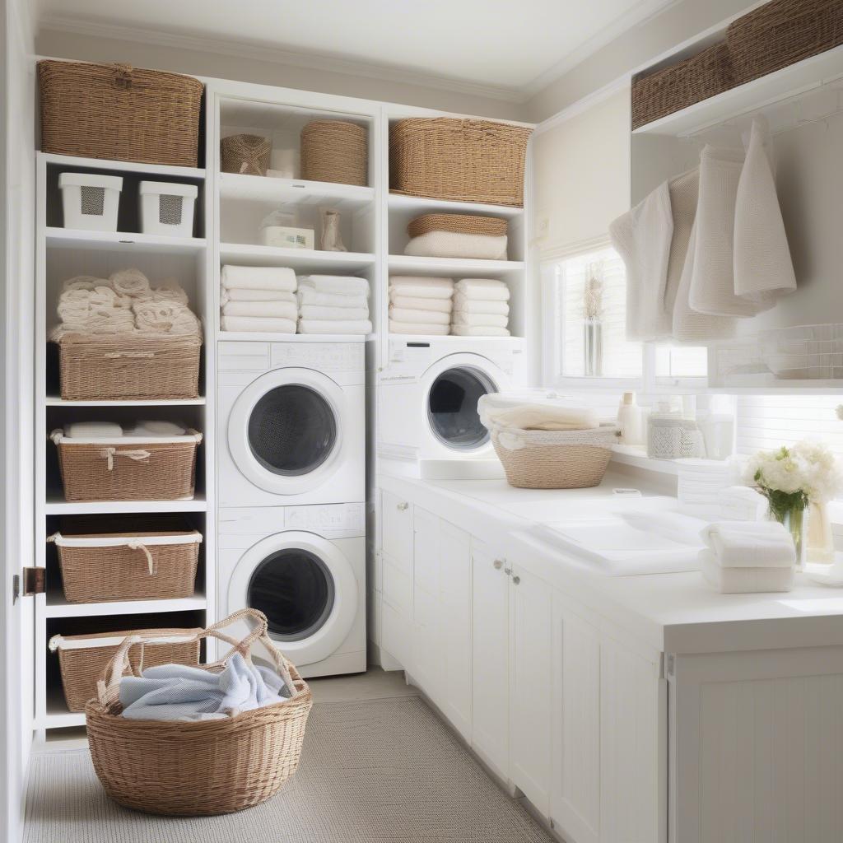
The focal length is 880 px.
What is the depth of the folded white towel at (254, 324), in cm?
335.5
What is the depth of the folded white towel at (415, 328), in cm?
365.2
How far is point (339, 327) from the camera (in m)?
3.475
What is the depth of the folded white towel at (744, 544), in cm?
175.3
